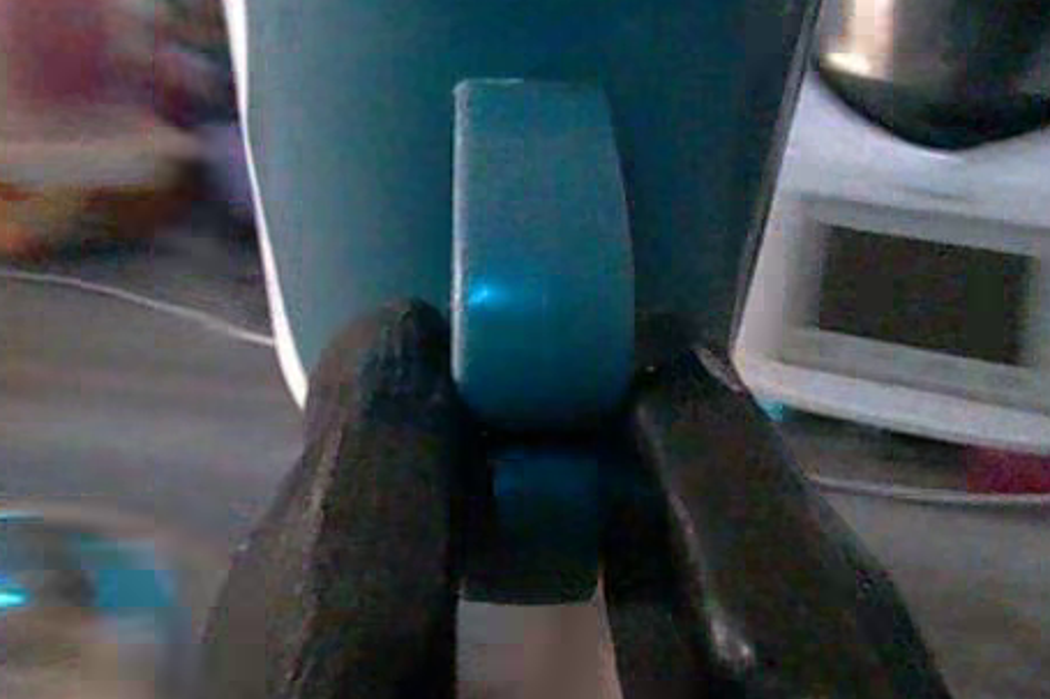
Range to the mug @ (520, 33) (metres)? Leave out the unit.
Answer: 0.093
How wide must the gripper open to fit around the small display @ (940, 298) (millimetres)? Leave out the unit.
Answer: 49
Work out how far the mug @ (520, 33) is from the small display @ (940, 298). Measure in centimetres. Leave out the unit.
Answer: 38.2
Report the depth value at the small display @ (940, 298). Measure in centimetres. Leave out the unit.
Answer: 41.0
